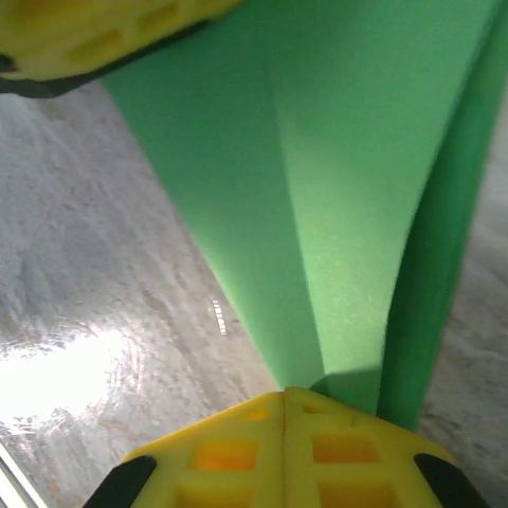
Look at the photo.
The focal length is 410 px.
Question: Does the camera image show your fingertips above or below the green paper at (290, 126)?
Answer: The fingertips appear below the green paper at (290, 126) in the camera image.

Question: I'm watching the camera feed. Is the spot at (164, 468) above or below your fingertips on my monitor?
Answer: The spot at (164, 468) appears below the fingertips in the photo.

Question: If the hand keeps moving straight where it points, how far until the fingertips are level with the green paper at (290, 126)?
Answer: Close to 0.6 inches.

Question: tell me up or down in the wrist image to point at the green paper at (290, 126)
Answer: Shift up, then it points at the green paper at (290, 126).

